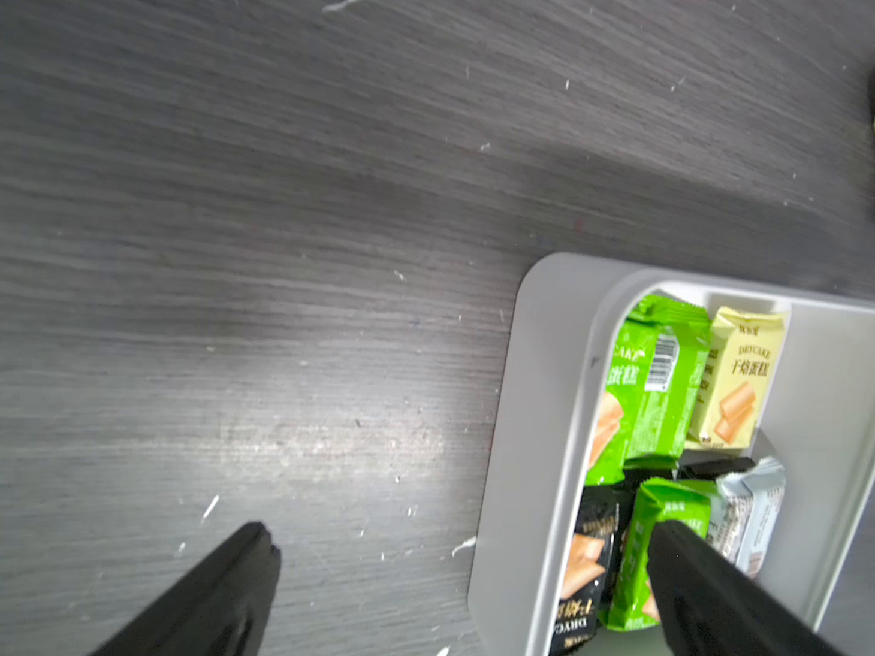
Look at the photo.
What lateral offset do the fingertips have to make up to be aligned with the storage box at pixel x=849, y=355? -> Probably 203 millimeters to the right.
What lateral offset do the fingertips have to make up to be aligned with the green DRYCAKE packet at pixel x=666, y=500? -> Probably 103 millimeters to the right.
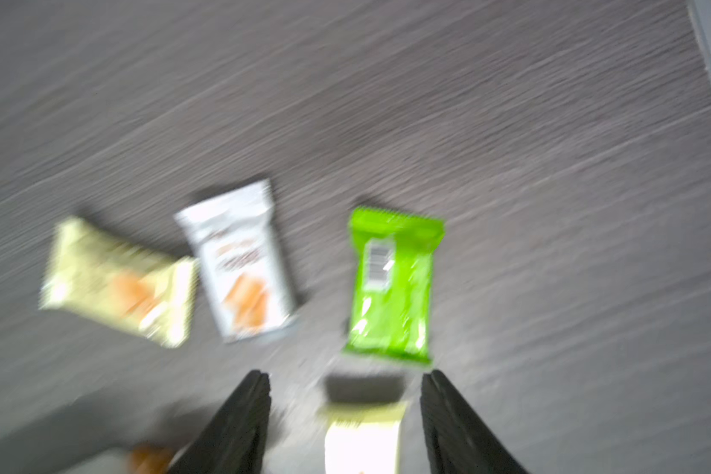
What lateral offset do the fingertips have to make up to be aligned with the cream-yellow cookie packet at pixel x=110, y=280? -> Probably 156 millimeters to the left.
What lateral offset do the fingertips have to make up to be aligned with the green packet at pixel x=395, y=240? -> Probably 22 millimeters to the right.
